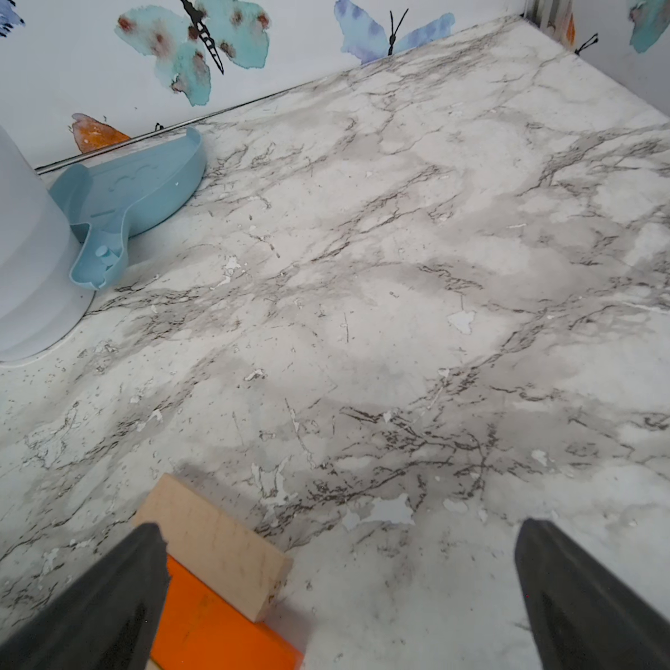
From the image, estimate how long the plain wood block near x=228, y=556 really is. (Unit: millimeters) Answer in a sentence. Judging from the image, the plain wood block near x=228, y=556 is about 77 mm long.
How far away does the plain wood block near x=228, y=556 sit from the point where this was shot in millimeters? Answer in a sentence. The plain wood block near x=228, y=556 is at a depth of 165 mm.
